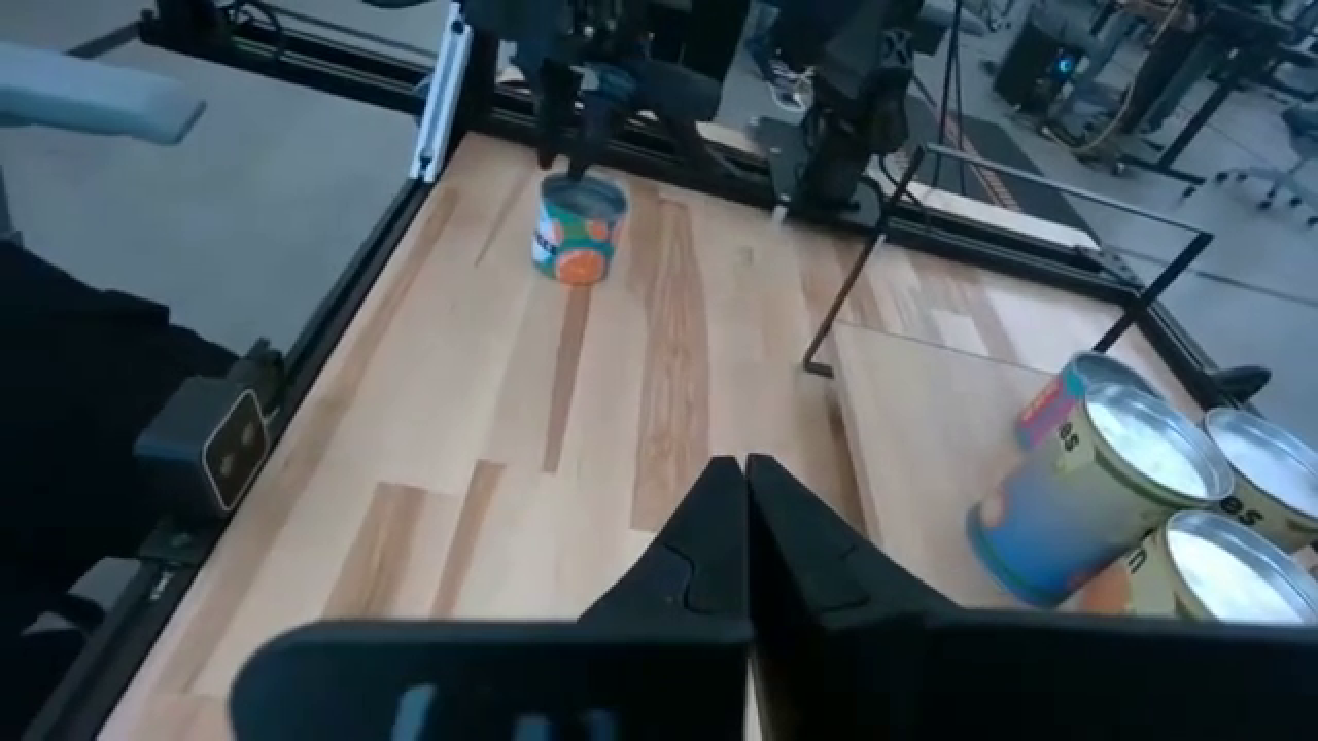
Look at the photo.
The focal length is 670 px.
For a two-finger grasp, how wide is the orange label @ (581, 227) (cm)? roughly 6.0 cm
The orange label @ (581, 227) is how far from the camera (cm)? roughly 47.1 cm
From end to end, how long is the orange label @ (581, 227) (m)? roughly 0.085 m
